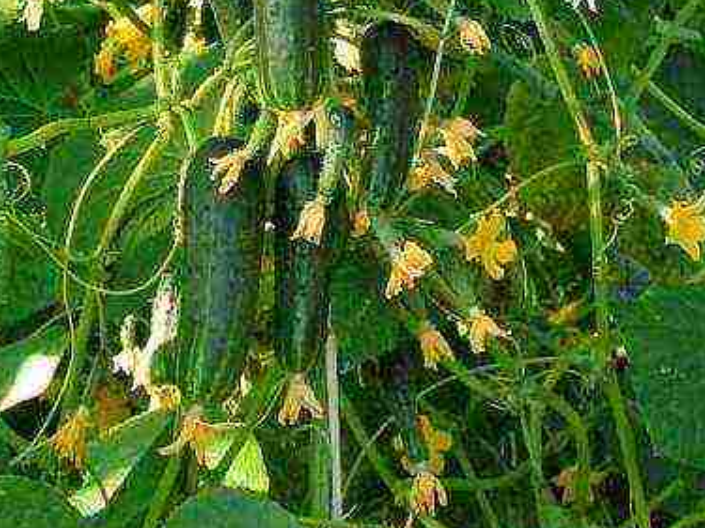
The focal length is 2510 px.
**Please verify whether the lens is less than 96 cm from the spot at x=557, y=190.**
no

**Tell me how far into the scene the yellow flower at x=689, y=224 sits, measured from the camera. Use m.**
1.092 m

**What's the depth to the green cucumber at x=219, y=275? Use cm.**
100.3 cm

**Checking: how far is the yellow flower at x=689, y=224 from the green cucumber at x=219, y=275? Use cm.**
21.9 cm

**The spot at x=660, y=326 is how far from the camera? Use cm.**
121.6 cm

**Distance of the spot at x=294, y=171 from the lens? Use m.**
1.034 m

